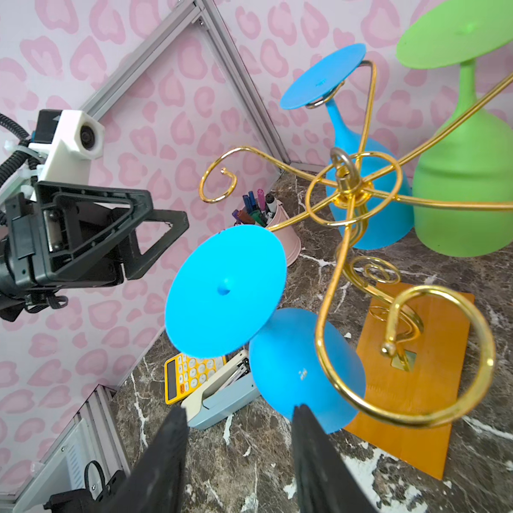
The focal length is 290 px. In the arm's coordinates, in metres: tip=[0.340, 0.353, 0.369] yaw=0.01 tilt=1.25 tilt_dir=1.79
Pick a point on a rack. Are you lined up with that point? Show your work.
Rack: at (345, 187)
Spot straight below the gripper: (404, 499)
Error right in the image ≈ 0.055 m, ignoring height (the point only appears left of the landing spot because of the viewpoint)
Error up in the image ≈ 0.119 m
Image right, in the arm's axes = (cos(yaw), sin(yaw)) = (cos(0.01), sin(0.01)) = (1.000, 0.010)
Image up, in the arm's axes = (-sin(yaw), cos(yaw)) = (-0.010, 1.000)
Move = error right × image right + error up × image up = 0.055 × (1.000, 0.010) + 0.119 × (-0.010, 1.000) = (0.054, 0.120) m
Target = tip + move = (0.340, 0.353) + (0.054, 0.120) = (0.394, 0.473) m
Distance to move = √(0.054² + 0.120²) = 0.132 m
Lined up (within 0.02 m)? 0.132 ≥ 0.02, so no
